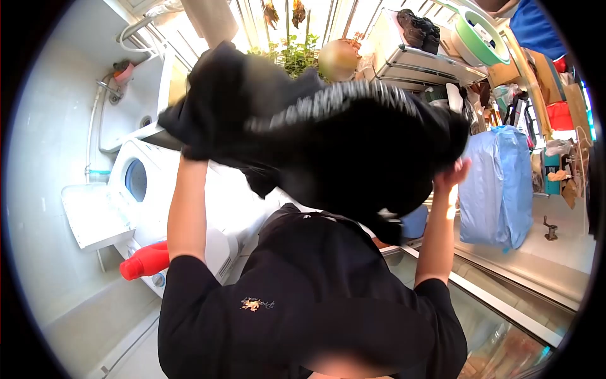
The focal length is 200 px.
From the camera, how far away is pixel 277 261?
0.313 meters

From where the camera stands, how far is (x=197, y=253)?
1.135 ft

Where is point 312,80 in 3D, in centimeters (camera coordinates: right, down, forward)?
(1.2, -16.2, 25.3)

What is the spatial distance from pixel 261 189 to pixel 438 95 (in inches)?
46.39

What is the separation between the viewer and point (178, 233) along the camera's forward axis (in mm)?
327

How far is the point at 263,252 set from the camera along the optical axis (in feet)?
1.210

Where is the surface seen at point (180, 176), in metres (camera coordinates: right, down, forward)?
(-0.239, -0.029, 0.319)

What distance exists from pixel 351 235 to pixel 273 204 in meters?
1.167

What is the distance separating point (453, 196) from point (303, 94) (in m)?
0.399

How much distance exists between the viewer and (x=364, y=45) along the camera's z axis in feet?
2.906

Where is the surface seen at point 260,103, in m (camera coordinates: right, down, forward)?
(-0.060, -0.118, 0.240)

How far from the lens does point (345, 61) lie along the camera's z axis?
1.029 m

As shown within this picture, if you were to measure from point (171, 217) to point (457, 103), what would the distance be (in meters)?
1.376

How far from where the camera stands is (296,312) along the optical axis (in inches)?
7.92

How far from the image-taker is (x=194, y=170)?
0.322 m

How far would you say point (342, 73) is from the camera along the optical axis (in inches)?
43.10
